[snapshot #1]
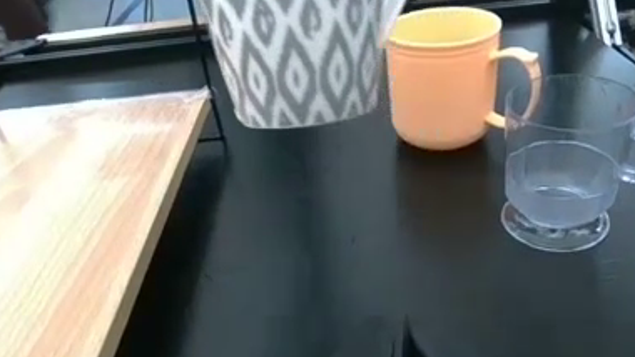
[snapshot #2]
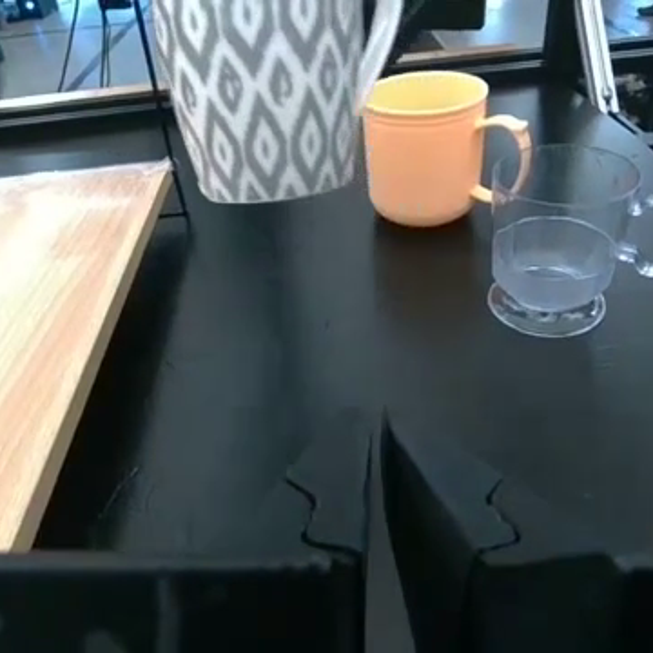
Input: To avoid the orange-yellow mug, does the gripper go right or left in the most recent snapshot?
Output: left
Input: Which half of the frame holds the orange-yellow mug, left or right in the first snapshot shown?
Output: right
